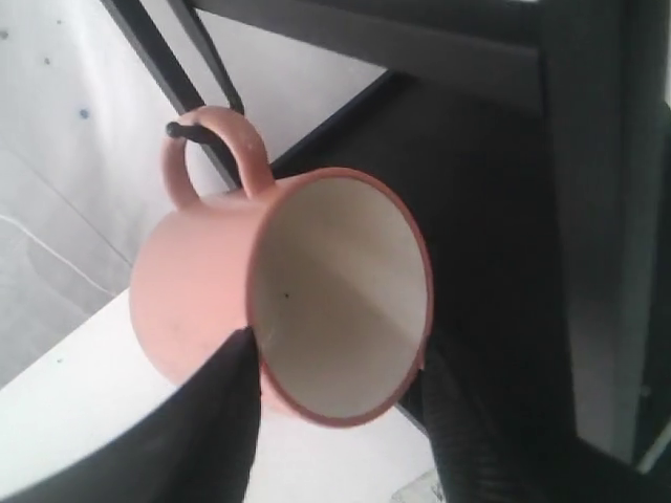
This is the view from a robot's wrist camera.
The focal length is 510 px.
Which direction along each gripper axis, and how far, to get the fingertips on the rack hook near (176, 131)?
Move the gripper 5.2 centimetres to the left, 4.3 centimetres up and 6.6 centimetres forward.

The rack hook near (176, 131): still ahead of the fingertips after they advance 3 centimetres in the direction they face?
yes

